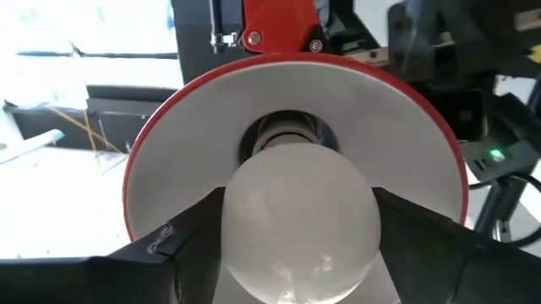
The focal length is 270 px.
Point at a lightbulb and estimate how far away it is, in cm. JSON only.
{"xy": [301, 215], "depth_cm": 8.8}
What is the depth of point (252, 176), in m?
0.095
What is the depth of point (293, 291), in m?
0.084
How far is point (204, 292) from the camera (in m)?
0.077
